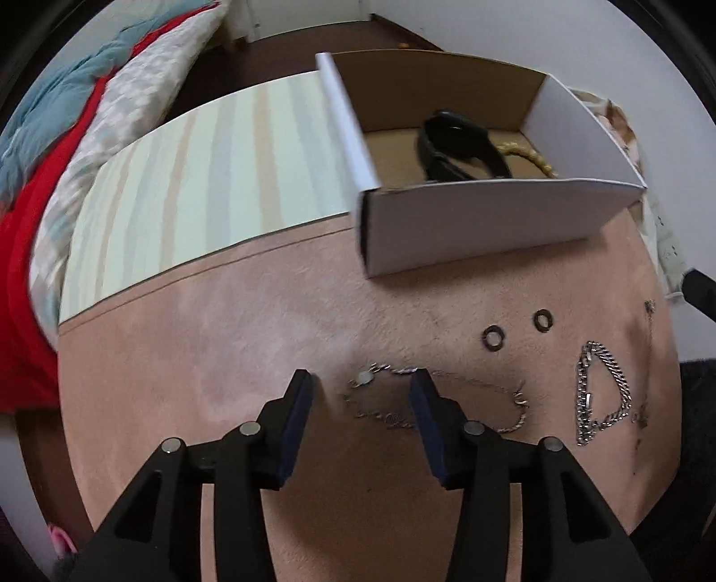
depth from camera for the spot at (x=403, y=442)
about 12.0 cm

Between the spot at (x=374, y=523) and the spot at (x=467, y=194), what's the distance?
about 15.4 cm

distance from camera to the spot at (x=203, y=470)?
about 6.2 cm

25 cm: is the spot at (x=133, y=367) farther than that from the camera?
no

